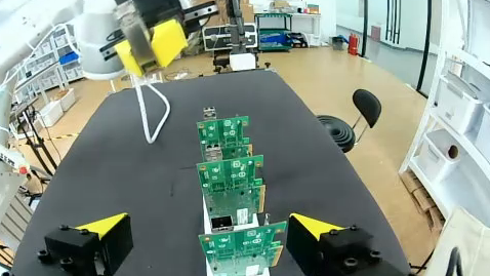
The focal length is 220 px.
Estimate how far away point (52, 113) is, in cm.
243.7
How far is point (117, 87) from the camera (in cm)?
292.9
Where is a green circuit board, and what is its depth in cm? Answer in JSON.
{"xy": [232, 187], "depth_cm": 22.7}
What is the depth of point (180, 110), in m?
0.607
